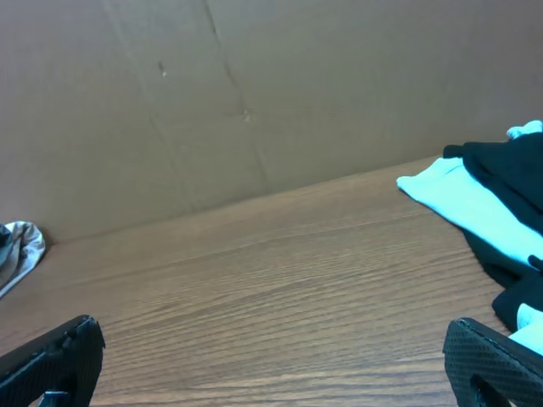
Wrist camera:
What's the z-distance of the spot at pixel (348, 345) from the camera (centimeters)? ~32 centimeters
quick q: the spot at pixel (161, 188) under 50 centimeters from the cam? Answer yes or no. no
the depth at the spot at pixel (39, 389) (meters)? ~0.07 meters
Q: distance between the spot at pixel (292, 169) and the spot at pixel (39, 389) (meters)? ~0.58 meters
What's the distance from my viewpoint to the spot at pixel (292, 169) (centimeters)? ~64 centimeters
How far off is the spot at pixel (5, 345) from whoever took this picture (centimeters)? ~47 centimeters
